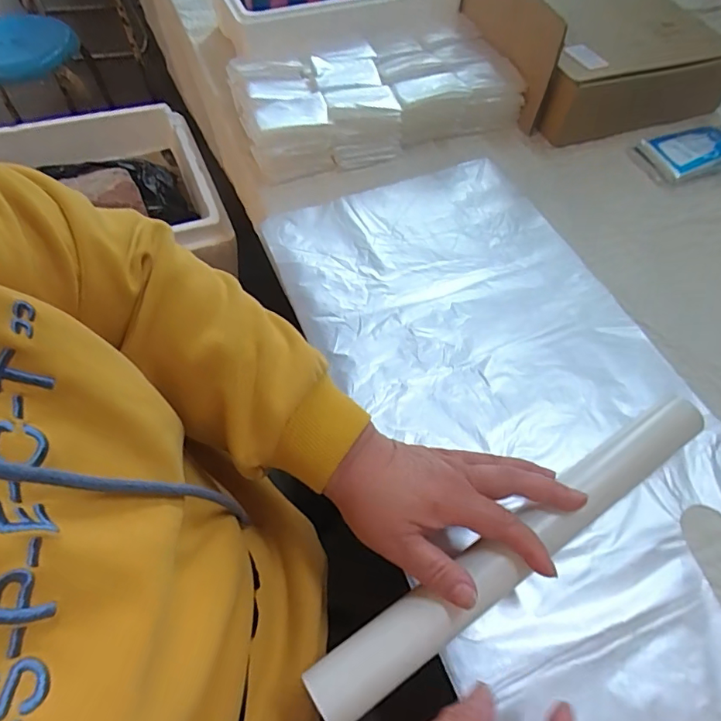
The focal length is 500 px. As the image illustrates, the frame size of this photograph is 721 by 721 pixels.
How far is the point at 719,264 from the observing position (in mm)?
523

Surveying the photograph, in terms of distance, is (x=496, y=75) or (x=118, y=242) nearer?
(x=118, y=242)

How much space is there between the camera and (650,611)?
0.353 metres

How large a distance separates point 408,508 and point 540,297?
0.286 metres

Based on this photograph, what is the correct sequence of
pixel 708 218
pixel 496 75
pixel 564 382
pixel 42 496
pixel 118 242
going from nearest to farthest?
pixel 42 496 → pixel 118 242 → pixel 564 382 → pixel 708 218 → pixel 496 75

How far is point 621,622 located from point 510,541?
107 mm

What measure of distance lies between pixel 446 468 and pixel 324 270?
26.1 centimetres

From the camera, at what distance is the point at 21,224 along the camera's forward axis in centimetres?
26.0

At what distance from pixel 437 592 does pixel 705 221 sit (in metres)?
0.517

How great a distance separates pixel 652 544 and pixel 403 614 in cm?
20.3

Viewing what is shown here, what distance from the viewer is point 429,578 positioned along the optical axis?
31.9 cm

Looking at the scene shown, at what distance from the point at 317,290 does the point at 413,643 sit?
32.7 cm

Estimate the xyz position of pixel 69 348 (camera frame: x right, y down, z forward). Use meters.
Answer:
(-0.135, -0.005, 0.234)

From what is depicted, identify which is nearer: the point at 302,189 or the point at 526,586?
the point at 526,586

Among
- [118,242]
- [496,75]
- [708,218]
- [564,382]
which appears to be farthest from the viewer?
[496,75]

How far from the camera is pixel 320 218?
1.875 ft

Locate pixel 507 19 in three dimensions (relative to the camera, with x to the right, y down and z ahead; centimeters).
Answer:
(20.6, -47.8, 70.6)

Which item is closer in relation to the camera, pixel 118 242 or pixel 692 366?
pixel 118 242

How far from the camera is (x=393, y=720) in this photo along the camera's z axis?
1.229 feet

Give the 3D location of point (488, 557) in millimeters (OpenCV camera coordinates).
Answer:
(87, 134, 340)

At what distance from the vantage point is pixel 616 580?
1.195 ft

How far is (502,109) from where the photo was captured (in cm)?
64.1

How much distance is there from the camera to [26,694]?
17.4cm
